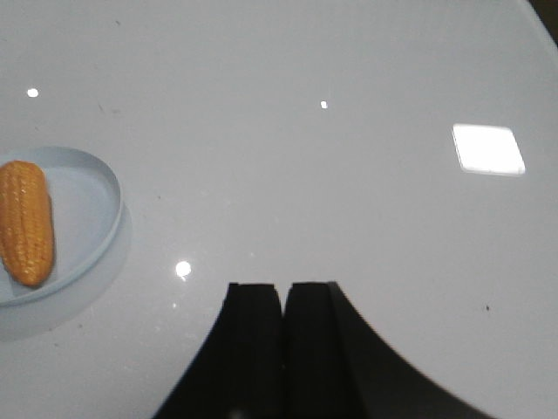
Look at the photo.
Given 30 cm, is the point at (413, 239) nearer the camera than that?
no
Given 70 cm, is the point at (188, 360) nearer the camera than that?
yes
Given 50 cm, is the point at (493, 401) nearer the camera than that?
yes
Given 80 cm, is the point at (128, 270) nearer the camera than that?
yes
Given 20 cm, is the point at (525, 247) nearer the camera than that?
no
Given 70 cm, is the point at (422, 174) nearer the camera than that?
yes
